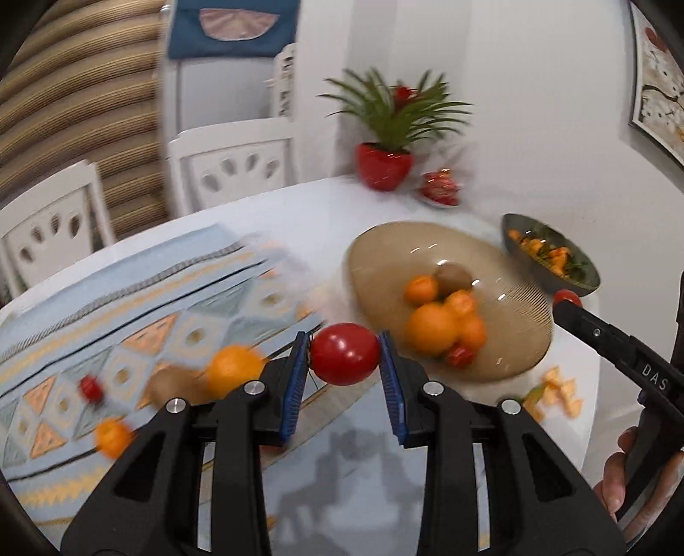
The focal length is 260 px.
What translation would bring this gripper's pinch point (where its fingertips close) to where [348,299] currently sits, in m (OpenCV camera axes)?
(0.008, -0.002, 0.207)

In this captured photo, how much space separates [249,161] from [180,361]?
559 millimetres

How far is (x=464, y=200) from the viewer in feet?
2.174

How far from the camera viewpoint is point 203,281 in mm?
310

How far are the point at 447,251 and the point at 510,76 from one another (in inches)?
20.15

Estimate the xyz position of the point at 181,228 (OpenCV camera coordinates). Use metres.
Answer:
(-0.309, -0.088, 0.439)

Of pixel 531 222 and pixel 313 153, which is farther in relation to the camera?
pixel 313 153

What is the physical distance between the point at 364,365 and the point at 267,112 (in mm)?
1192

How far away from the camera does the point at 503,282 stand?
342mm

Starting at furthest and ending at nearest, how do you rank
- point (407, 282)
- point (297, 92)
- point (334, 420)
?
point (297, 92) > point (407, 282) > point (334, 420)

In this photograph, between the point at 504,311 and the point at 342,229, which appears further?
the point at 342,229

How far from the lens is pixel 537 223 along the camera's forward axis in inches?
20.08

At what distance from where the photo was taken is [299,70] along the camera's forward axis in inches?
25.46

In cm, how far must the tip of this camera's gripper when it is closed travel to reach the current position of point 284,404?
5.9

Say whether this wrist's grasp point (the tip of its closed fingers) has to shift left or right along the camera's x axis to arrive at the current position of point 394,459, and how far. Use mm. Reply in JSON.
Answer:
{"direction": "right", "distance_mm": 44}

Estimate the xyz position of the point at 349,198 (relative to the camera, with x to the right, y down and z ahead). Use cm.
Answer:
(1.9, -18.3, 61.9)

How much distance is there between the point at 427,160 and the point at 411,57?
33.5 centimetres

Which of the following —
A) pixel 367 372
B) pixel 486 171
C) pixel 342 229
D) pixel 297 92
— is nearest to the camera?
pixel 367 372

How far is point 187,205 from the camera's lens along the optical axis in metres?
0.539

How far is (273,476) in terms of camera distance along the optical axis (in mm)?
158

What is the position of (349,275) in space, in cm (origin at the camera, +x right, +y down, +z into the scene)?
(0.8, 0.1, 27.8)

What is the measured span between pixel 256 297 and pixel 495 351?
301 mm

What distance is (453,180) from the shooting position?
605mm

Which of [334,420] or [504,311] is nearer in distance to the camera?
[334,420]

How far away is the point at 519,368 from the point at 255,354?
0.252 metres

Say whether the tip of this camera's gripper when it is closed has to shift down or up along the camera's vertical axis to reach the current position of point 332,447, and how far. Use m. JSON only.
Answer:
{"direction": "down", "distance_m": 0.109}

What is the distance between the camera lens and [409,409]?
7.2cm
